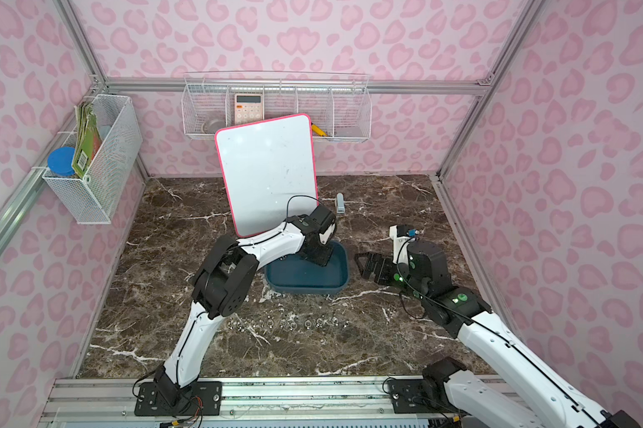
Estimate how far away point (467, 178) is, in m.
1.133
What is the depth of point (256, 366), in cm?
79.7
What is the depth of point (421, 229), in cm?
106.7
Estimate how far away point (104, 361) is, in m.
0.811
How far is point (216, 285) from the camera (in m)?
0.573
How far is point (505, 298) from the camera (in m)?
0.956
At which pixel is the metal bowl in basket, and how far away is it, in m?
(209, 126), 0.947 m
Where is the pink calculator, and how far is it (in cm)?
(248, 107), 96.1 cm
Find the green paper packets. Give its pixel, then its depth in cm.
(92, 144), 74.7 cm
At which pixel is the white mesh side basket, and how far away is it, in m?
(95, 198), 0.742 m
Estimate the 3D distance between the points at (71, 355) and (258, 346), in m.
0.510
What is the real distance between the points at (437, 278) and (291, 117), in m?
0.552
